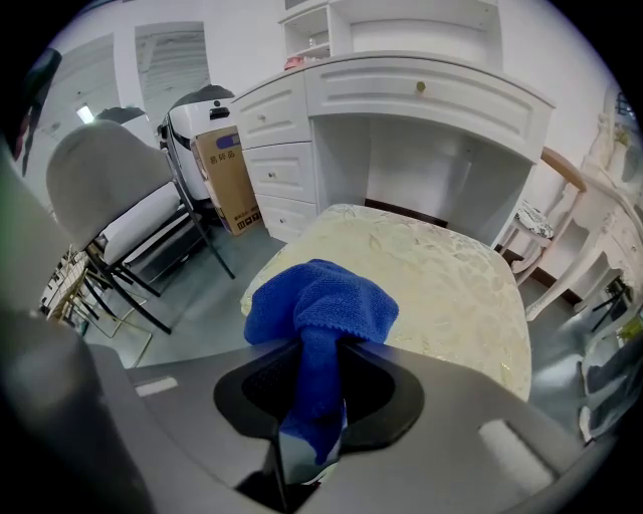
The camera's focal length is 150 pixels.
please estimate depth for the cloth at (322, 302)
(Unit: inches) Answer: 4 inches
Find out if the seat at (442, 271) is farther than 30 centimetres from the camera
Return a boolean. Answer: false
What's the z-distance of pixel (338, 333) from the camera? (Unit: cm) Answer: 9 centimetres
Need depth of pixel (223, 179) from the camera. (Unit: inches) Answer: 30 inches
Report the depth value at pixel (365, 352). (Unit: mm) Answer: 74 millimetres
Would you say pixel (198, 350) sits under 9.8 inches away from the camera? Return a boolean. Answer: false
